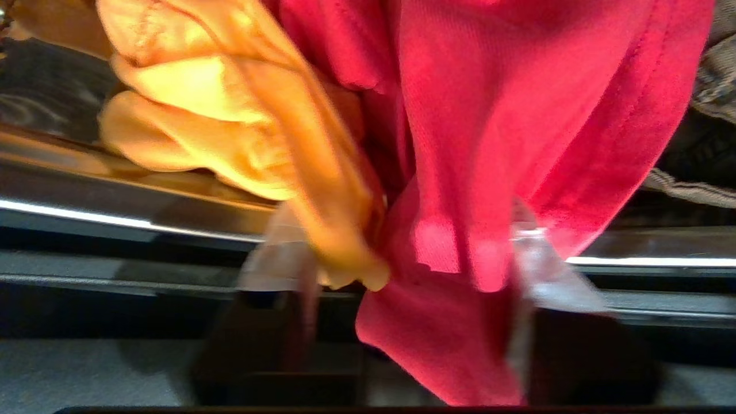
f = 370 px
**Question:** Measure the straight-line distance from pixel (203, 213) to pixel (641, 73).
(A) 6.3 centimetres
(B) 48.9 centimetres
(C) 24.6 centimetres
(D) 12.4 centimetres
**Answer:** (D) 12.4 centimetres

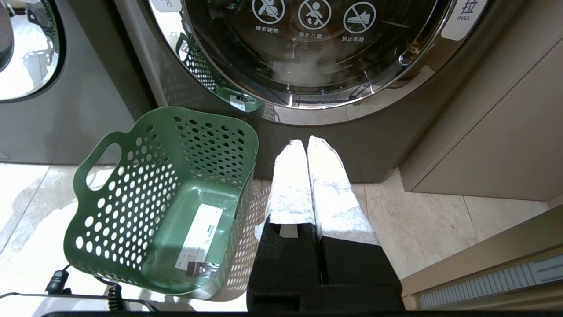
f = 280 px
**Question:** Measure the straight-line distance from pixel (541, 208) to pixel (257, 27).
(A) 29.3 centimetres
(B) 106.8 centimetres
(C) 56.0 centimetres
**Answer:** (B) 106.8 centimetres

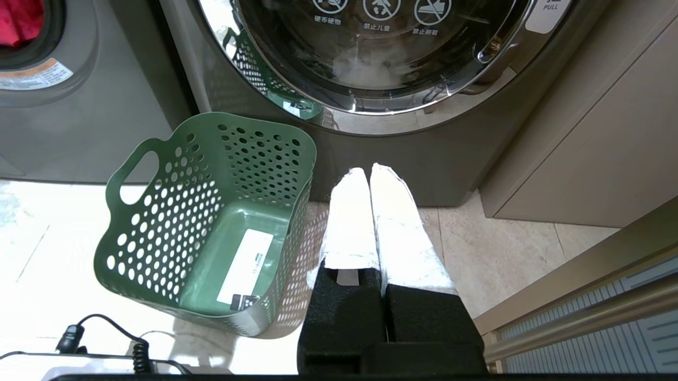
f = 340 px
**Question:** Measure the straight-line distance from pixel (430, 130) to pixel (28, 21).
(A) 80.3 centimetres
(B) 196.9 centimetres
(C) 51.3 centimetres
(D) 125.8 centimetres
**Answer:** (A) 80.3 centimetres

